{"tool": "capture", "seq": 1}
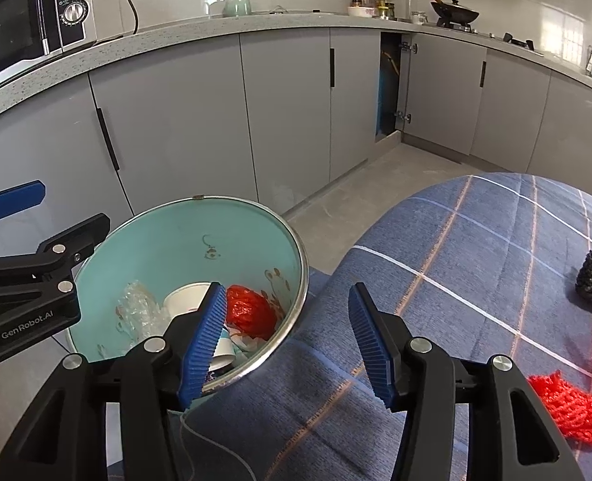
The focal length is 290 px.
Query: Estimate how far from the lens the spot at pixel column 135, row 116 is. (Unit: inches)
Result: Around 20.4 in
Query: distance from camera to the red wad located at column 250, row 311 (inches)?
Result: Around 13.3 in
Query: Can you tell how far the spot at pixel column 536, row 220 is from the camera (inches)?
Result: Around 9.1 in
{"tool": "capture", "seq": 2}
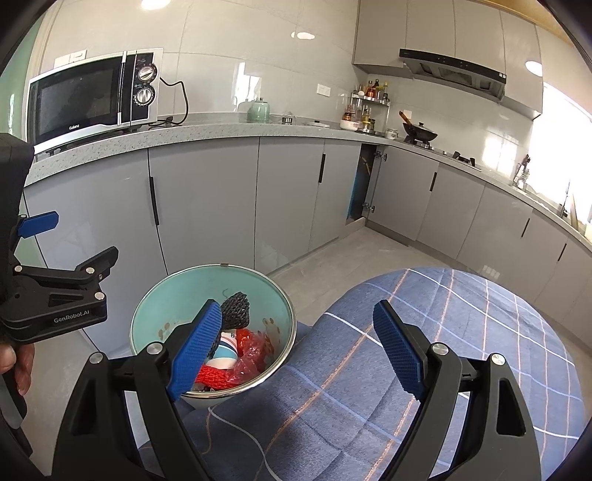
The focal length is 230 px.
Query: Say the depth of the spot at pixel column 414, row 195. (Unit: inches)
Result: Around 60.5 in
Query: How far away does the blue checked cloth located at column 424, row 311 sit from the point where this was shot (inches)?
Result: Around 11.1 in
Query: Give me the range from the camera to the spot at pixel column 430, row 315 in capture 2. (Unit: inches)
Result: Around 11.0 in
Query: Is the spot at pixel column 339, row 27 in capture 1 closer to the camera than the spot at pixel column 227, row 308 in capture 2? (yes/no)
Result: No
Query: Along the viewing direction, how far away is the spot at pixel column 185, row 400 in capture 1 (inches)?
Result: Around 2.6 in
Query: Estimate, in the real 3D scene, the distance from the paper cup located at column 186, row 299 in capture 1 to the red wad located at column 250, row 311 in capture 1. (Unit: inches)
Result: Around 3.1 in
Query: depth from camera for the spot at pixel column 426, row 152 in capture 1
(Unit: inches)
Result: Around 64.8 in
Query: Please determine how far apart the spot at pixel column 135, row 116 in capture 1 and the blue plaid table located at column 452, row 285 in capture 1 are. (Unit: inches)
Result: Around 25.1 in
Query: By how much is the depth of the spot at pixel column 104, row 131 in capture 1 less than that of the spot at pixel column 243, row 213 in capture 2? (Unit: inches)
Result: 14.3 in
